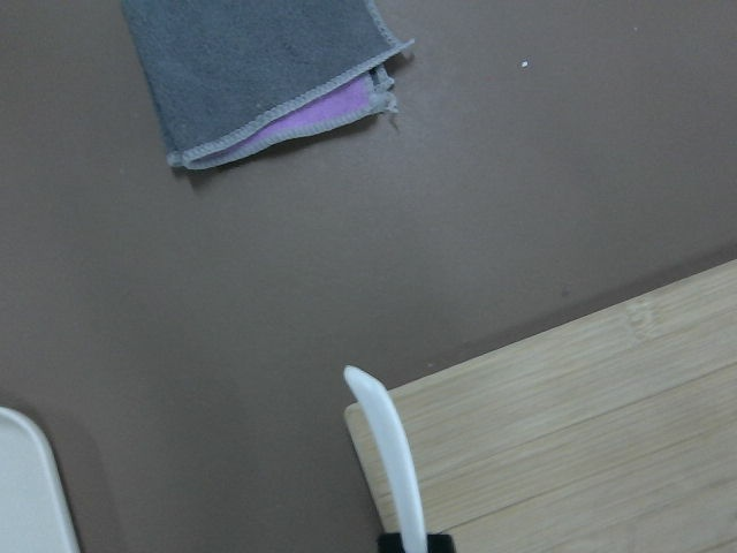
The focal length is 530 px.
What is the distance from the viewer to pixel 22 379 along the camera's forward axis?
26.8cm

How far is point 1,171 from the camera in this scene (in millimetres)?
287

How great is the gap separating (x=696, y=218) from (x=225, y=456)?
0.260 meters

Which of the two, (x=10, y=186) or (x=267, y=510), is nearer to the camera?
(x=267, y=510)

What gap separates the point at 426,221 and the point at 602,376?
11.0cm

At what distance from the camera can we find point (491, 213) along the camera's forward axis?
10.67 inches

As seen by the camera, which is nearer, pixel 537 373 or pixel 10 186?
pixel 537 373

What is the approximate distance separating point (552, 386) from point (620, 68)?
0.560 ft

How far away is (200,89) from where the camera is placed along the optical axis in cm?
27.7

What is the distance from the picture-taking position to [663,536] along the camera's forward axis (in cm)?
22.8

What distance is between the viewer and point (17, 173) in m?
0.286

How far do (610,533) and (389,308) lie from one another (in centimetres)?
13.9

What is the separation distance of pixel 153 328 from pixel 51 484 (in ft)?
0.282

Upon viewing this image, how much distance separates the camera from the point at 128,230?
27.8 cm

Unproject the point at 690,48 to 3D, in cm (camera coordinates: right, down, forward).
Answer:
(16.9, -11.9, 27.9)

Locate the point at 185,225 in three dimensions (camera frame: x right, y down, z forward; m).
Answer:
(-0.096, -0.026, 0.277)

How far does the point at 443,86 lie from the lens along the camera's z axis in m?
0.282

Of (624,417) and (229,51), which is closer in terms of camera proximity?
(624,417)

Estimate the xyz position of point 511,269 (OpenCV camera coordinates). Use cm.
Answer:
(7.1, -0.3, 26.6)

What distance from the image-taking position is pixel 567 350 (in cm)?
24.2
